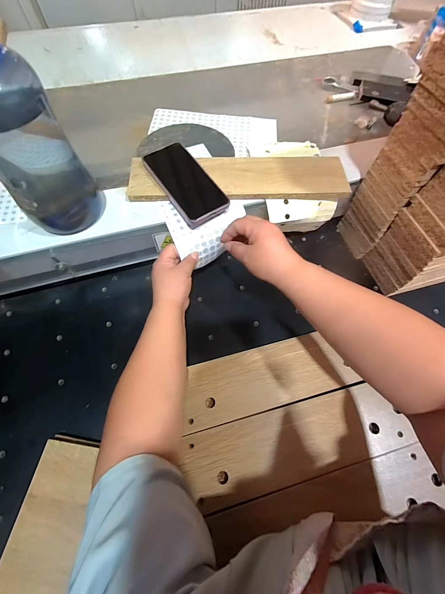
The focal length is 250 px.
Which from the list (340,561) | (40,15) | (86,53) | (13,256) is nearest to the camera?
(340,561)

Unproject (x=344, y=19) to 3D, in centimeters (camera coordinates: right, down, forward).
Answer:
(35.1, -80.0, 72.2)

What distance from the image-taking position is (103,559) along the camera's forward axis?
18.1cm

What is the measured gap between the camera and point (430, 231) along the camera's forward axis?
36.8 centimetres

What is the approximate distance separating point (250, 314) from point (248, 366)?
0.10 metres

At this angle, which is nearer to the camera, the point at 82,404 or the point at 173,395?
the point at 173,395

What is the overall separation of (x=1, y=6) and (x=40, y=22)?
22.8 cm

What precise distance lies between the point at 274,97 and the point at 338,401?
2.075 ft

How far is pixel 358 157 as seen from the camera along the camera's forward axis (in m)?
0.49

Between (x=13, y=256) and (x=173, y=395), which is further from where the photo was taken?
(x=13, y=256)

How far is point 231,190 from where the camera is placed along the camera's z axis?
413mm

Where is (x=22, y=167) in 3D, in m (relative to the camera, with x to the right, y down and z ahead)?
(-0.236, -0.153, 0.296)

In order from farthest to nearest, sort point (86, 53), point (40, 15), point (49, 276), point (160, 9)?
point (160, 9) → point (40, 15) → point (86, 53) → point (49, 276)

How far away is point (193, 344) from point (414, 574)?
0.33 meters

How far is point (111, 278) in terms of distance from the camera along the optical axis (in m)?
0.48

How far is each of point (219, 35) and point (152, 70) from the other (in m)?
0.21

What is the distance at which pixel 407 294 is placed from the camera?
0.49m

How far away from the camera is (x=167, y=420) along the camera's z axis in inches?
10.85

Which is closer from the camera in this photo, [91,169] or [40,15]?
[91,169]

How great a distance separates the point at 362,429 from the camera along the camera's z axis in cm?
35.7

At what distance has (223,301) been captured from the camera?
1.538 feet

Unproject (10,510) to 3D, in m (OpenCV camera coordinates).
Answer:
(-0.275, 0.278, 0.325)

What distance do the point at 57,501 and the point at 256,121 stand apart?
2.328 ft
